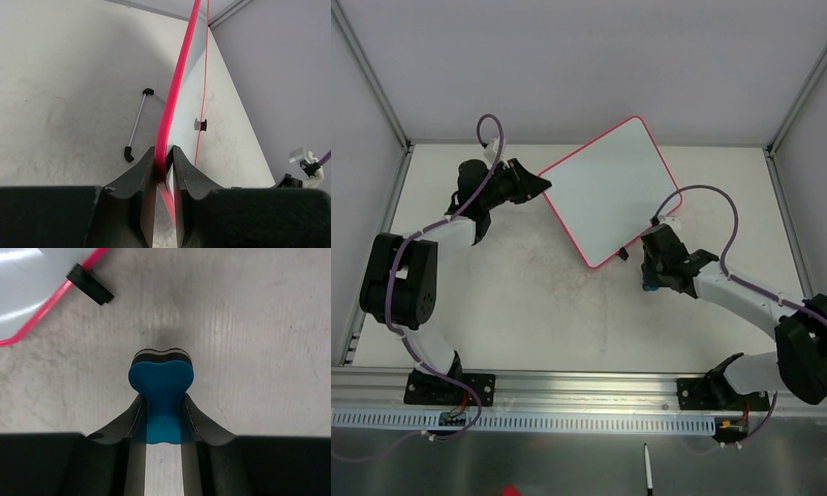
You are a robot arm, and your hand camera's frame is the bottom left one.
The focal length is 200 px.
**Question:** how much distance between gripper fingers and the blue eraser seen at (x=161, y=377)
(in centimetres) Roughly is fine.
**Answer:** 3cm

